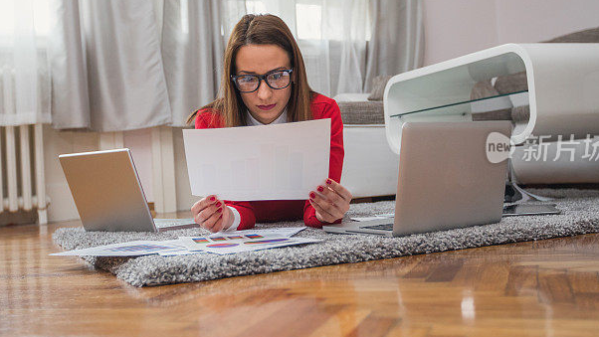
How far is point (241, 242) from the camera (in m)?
1.269
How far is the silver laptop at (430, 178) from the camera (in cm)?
124.9
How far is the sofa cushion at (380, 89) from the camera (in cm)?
310.0
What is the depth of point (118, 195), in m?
1.618
